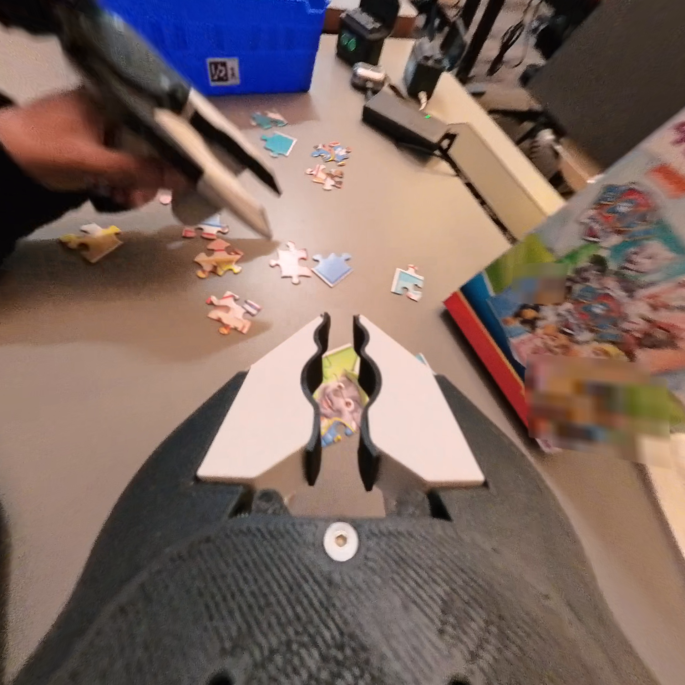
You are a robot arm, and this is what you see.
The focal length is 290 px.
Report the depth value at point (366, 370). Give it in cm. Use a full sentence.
From the lens, point (366, 370) is about 10.5 cm away.
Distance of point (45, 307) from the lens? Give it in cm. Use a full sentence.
The z-distance from the camera to point (45, 307) is 24.5 cm.
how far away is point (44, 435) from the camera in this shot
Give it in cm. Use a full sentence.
Measured from the camera, point (44, 435) is 20.9 cm away.
